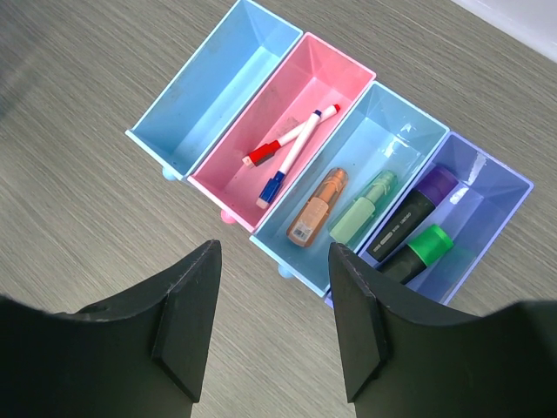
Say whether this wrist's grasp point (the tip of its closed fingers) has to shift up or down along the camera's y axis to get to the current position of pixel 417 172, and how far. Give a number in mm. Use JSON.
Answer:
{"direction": "up", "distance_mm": 46}

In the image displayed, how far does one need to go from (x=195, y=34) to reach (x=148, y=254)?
257 mm

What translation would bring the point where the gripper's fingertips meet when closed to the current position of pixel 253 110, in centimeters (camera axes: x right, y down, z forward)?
(-2.1, -10.6, 15.4)

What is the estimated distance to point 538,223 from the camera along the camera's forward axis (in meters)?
0.315

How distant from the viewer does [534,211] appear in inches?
12.49

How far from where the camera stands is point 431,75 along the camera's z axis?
34.8cm

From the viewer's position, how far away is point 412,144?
12.99 inches

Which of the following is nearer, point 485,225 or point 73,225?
point 485,225

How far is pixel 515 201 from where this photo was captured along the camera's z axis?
0.260 meters

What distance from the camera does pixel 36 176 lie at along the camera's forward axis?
0.397 metres

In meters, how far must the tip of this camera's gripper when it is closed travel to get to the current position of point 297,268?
0.131

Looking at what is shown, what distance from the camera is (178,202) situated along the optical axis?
36.8 cm

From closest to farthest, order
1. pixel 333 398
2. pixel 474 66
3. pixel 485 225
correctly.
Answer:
pixel 485 225 < pixel 333 398 < pixel 474 66

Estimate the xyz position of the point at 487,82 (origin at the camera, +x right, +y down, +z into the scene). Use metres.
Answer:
(0.209, -0.127, 0.339)

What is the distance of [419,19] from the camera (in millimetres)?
358

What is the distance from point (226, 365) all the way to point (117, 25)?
1.347 ft

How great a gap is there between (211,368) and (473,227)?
282mm

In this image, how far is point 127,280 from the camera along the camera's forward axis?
36.4cm

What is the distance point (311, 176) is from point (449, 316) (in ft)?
0.812

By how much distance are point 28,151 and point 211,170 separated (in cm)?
25.8

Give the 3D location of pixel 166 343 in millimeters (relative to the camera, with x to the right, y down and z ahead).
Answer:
(-27, 32, 80)

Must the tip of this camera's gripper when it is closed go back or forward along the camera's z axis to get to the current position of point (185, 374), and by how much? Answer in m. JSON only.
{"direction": "back", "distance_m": 0.053}

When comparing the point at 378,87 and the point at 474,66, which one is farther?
the point at 474,66

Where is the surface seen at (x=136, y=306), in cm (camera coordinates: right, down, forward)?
(-3.2, 2.2, 7.6)

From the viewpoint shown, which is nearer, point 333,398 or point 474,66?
point 333,398

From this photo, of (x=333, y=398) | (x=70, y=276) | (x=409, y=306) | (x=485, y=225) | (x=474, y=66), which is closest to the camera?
(x=409, y=306)

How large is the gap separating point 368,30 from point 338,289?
0.333 meters
